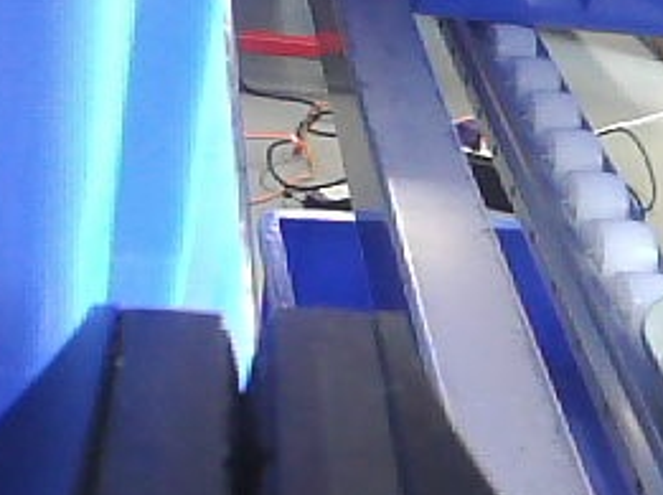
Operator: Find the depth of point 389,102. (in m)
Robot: Maybe 0.505 m.
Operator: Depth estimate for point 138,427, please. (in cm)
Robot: I'd estimate 9.6 cm.
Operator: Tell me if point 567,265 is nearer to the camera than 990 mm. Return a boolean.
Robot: True
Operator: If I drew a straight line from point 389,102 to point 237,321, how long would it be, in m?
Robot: I'd say 0.181 m.
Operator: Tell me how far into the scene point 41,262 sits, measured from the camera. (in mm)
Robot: The depth is 155 mm.
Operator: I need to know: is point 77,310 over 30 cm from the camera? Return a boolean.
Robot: False
